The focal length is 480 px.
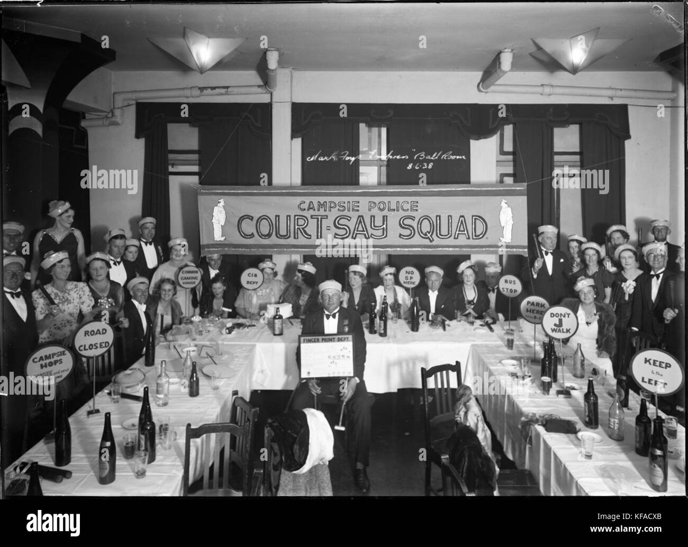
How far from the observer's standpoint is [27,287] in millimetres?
3402

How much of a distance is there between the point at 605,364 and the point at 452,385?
126 centimetres

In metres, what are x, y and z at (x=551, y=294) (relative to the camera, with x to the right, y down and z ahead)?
(1.93, 0.20, 4.51)

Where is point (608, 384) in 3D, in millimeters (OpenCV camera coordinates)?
(1612, 676, 2953)

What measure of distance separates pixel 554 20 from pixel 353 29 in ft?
4.36

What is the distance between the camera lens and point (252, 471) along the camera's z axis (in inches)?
95.2

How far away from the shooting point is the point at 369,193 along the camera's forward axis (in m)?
4.35

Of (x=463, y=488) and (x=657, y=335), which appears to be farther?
(x=657, y=335)

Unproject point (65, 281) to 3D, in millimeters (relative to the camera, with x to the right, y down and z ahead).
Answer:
(-2113, 62, 3672)

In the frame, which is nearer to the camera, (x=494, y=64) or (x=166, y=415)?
(x=166, y=415)

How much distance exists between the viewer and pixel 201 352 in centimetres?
346

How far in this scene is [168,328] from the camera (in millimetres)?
4188

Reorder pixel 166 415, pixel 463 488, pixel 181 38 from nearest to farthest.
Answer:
pixel 463 488
pixel 166 415
pixel 181 38

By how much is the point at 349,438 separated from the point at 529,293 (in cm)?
239

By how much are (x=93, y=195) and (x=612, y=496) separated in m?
4.13

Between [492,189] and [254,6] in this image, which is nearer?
[254,6]

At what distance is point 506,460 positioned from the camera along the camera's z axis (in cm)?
323

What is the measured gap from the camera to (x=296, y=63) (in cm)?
371

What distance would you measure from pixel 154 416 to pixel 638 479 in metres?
2.33

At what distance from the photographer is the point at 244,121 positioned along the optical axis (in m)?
3.99

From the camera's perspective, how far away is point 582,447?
2225mm

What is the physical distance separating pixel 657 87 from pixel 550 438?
8.77 feet

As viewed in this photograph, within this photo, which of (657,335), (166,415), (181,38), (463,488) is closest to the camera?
(463,488)
